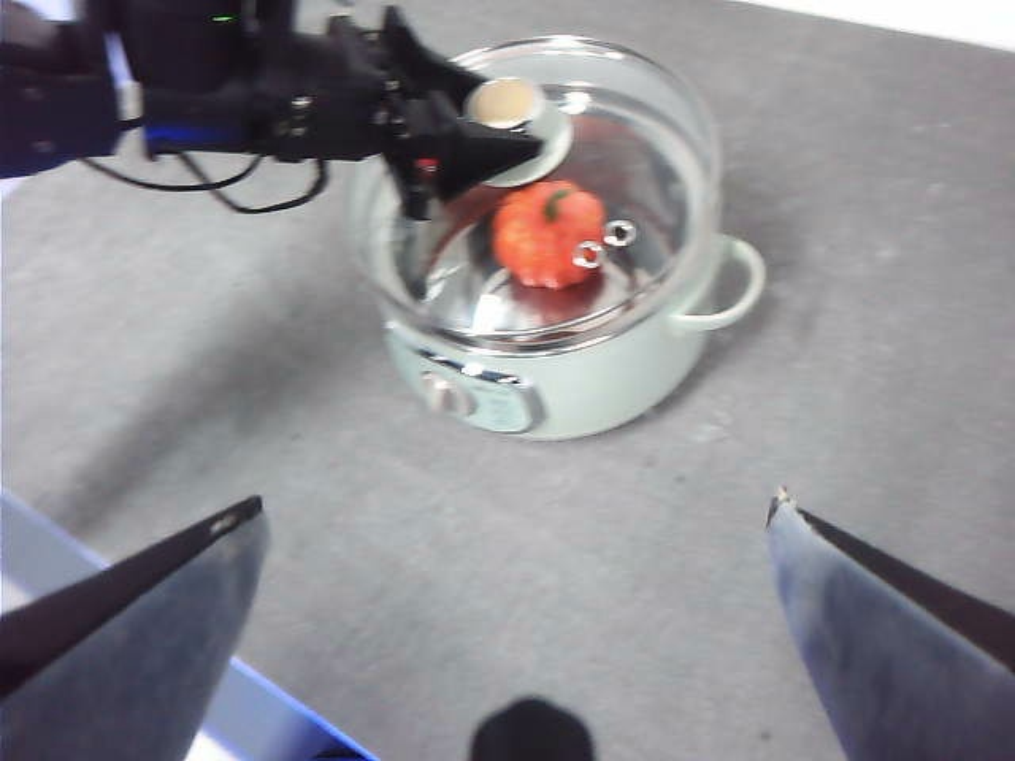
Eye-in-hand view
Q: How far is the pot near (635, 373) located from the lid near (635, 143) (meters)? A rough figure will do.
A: About 0.18 meters.
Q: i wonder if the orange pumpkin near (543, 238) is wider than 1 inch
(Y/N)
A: Y.
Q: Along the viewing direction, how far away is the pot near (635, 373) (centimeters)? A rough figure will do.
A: About 46 centimeters.
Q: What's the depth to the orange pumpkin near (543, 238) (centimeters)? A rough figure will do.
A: About 51 centimeters.
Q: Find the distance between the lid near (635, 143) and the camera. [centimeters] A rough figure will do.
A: About 52 centimeters.
